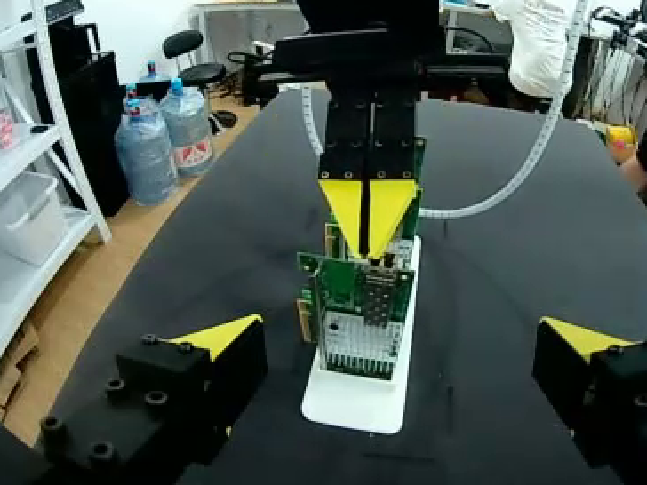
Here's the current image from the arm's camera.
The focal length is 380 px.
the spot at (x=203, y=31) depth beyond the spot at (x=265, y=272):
1.997 m
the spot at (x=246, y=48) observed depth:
2.939 m
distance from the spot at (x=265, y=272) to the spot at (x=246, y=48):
3.126 m
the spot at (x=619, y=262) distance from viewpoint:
0.361 m
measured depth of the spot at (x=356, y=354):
0.253 m
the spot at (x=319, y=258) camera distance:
0.202 m
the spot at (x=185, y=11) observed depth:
2.193 m
